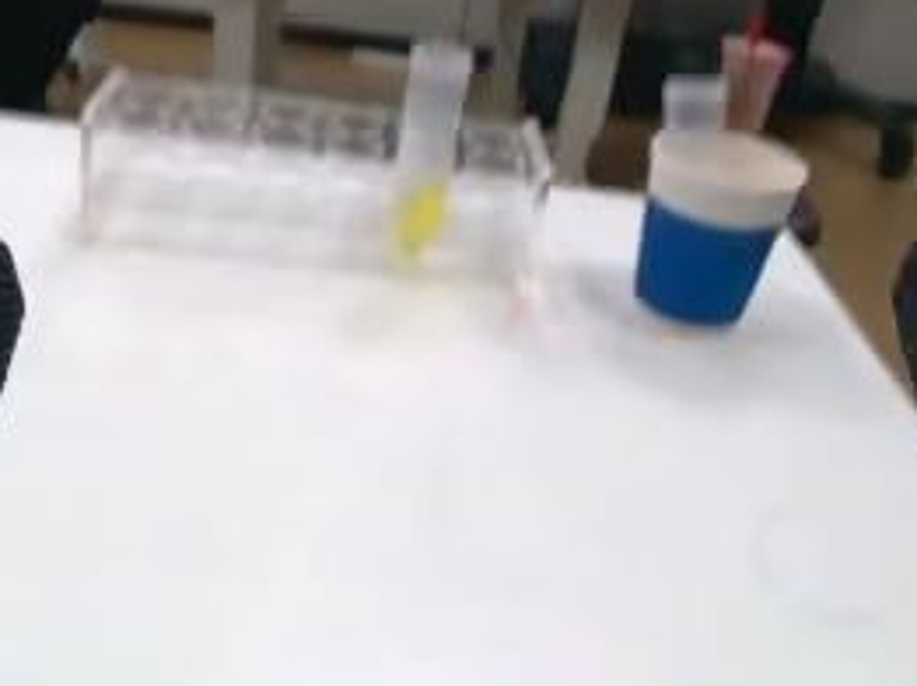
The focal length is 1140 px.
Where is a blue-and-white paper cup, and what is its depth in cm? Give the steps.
Pixel: (726, 176)
Endpoints: (708, 327), (733, 133)
Apparent size = sqrt((733 - 708)^2 + (327 - 133)^2) = 196 px
Physical size ≈ 10.3 cm
Distance = focal length * physical size / apparent size = 1140 * 10.3 / 196 = 59.9 cm
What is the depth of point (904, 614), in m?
0.43
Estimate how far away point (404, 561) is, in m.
0.42
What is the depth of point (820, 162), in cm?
310.1
